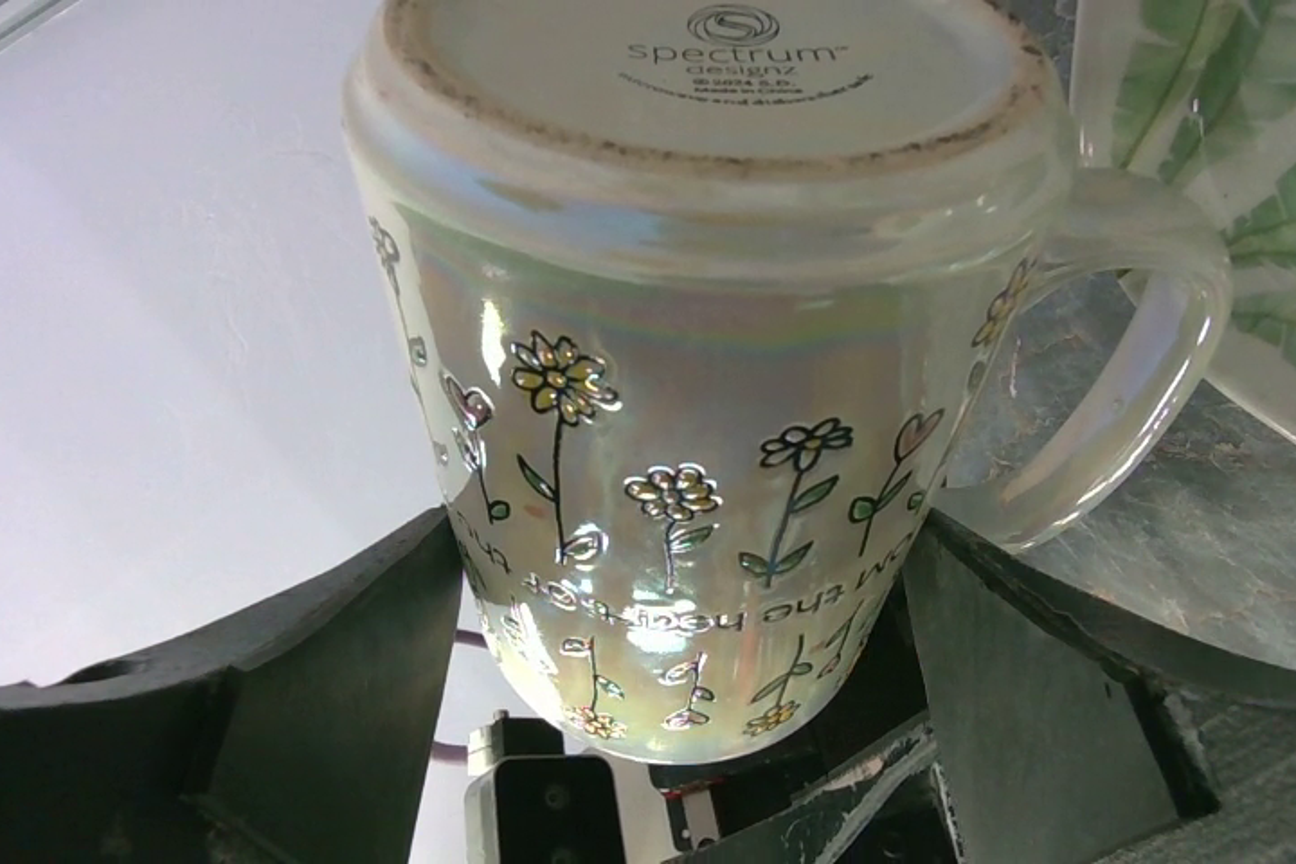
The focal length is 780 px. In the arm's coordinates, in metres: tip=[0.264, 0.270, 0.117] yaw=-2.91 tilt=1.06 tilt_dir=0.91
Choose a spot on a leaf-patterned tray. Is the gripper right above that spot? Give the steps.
Leaf-patterned tray: at (1277, 103)
Going straight down, the gripper lands at: (1114, 213)
Gap right in the picture ≈ 0.001 m
Gap up in the picture ≈ 0.044 m
Picture right, in the arm's axes = (cos(yaw), sin(yaw)) = (cos(-2.91), sin(-2.91)) = (-0.973, -0.230)
Picture up, in the arm's axes = (-sin(yaw), cos(yaw)) = (0.230, -0.973)
Move = gap right · picture right + gap up · picture up = 0.001 · (-0.973, -0.230) + 0.044 · (0.230, -0.973) = (0.009, -0.043) m
Goal = tip + move = (0.264, 0.270) + (0.009, -0.043) = (0.273, 0.227) m
Length of the move = √(0.009² + (-0.043)²) = 0.044 m
Lined up (within 0.02 m)? 0.044 ≥ 0.02, so no
